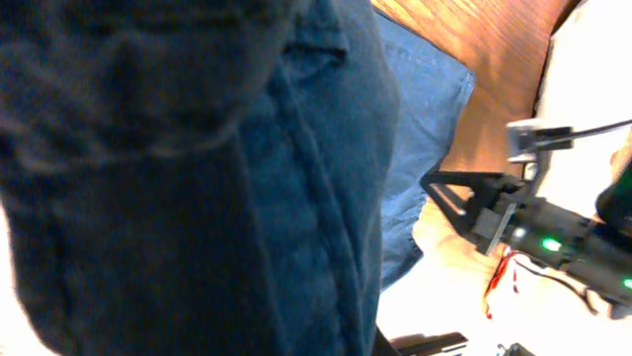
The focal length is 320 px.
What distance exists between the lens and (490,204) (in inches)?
12.05

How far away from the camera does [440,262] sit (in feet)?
1.636

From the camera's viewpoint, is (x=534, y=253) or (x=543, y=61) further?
(x=543, y=61)

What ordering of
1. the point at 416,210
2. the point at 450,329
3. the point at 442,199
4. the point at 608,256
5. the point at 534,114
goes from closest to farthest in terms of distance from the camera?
the point at 608,256
the point at 442,199
the point at 416,210
the point at 534,114
the point at 450,329

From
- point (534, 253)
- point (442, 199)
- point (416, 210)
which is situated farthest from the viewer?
point (416, 210)

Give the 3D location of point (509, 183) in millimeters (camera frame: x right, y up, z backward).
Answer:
(186, -5, -311)

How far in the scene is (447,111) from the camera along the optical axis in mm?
385

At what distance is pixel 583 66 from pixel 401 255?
0.374m

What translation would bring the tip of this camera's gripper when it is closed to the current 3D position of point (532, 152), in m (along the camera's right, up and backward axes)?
(0.197, 0.057, -0.195)

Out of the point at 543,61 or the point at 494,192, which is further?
the point at 543,61

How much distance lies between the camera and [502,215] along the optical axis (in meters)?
0.295

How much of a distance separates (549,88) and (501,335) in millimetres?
564

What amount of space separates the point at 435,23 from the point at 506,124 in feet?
0.716

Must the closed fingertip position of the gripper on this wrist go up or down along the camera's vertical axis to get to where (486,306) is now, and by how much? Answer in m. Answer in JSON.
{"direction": "down", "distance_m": 0.221}

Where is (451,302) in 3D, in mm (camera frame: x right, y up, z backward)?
(237, -219, -566)

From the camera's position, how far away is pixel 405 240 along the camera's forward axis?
0.431 m

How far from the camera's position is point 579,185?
1.818 ft

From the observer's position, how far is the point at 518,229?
29.6 centimetres

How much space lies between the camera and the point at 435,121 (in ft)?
1.243

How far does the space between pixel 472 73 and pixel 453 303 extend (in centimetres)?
39.9

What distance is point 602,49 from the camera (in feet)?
1.481

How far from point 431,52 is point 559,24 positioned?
25.4 centimetres

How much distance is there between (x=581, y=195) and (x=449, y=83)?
15.79 inches

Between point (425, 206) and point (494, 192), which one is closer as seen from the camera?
point (494, 192)

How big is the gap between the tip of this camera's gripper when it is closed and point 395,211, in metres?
0.318

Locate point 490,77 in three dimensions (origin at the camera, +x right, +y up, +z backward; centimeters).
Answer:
(21.9, 12.8, -40.6)
